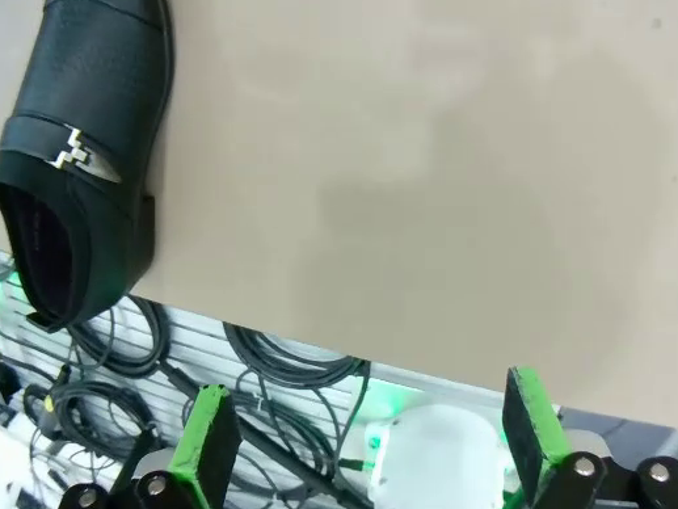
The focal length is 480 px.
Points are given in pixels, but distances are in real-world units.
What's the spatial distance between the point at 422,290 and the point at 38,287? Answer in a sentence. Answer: I'd say 251 mm.
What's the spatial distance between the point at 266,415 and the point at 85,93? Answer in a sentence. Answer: I'd say 475 mm.
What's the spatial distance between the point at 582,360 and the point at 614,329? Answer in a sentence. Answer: I'd say 31 mm.
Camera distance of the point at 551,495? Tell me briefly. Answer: Looks like 77 mm.
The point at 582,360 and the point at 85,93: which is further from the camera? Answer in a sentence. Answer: My answer is the point at 582,360.
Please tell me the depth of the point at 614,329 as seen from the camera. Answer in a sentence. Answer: It's 272 mm away.
